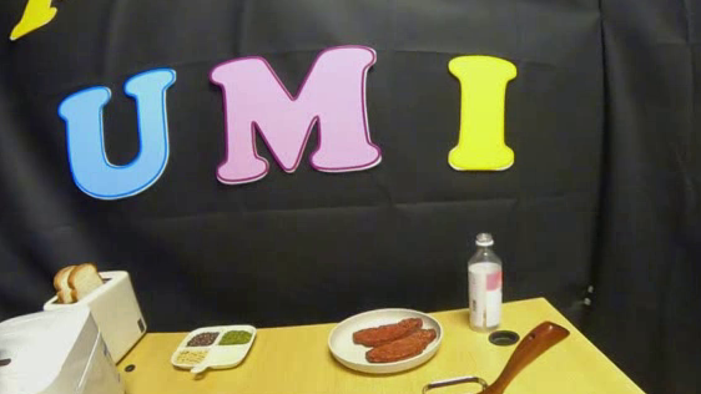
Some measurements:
I need to know: is the spot at pixel column 618, row 80 over 200 centimetres from the camera? Reply YES or NO. NO
How far off is the small bottle near column 485, row 282 from whoever took this picture? Roughly is fine. Don't use digits. sixty-four centimetres
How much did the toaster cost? I can't tell the toaster's price from the photo.
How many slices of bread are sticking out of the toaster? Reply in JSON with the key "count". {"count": 2}
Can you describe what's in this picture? A light wooden table holds a toaster with bread, a divided dish, a plate of reddish-brown food and a clear bottle, in front of a black curtain decorated with big colourful letters.
